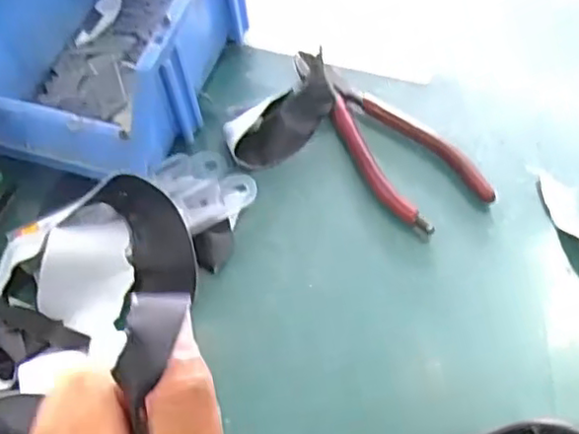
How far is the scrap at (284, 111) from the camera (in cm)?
39.3
